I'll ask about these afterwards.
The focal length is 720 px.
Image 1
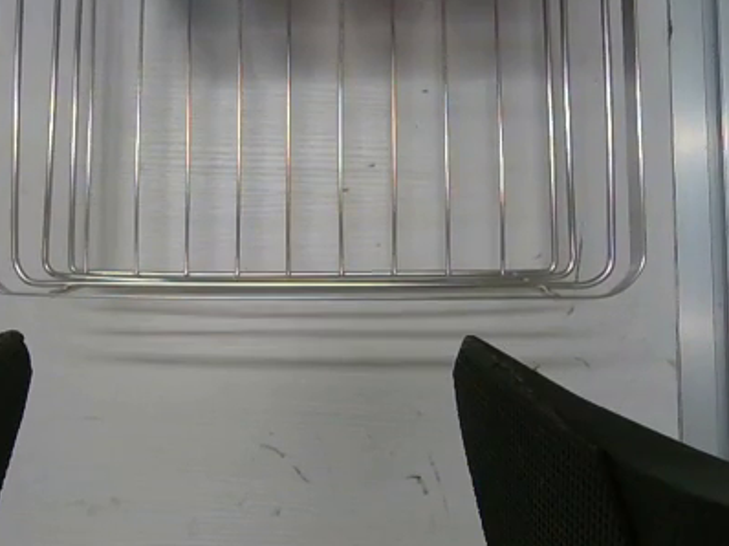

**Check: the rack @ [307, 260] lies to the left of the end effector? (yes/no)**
no

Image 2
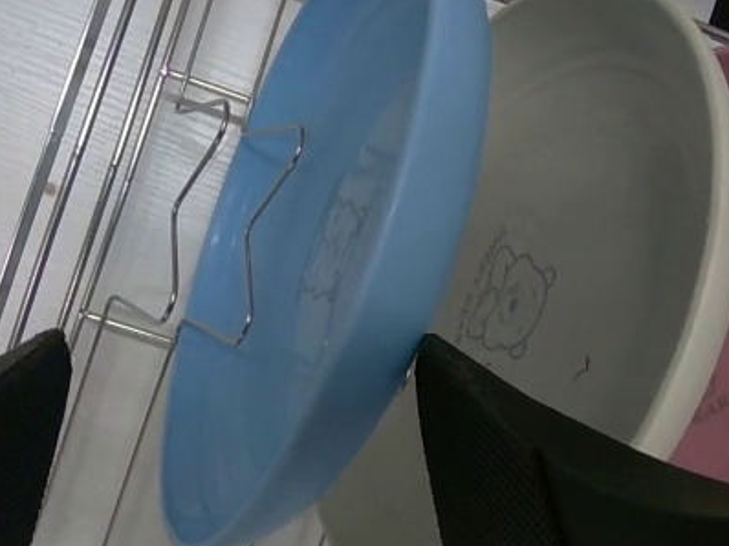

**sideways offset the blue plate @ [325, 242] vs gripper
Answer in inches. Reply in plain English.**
The lateral shift required before the jaws line up with the blue plate @ [325, 242] is 0.9 inches to the right.

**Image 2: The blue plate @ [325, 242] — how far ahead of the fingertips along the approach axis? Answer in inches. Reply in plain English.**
The approach-axis offset between the TCP and the blue plate @ [325, 242] is 3.0 inches.

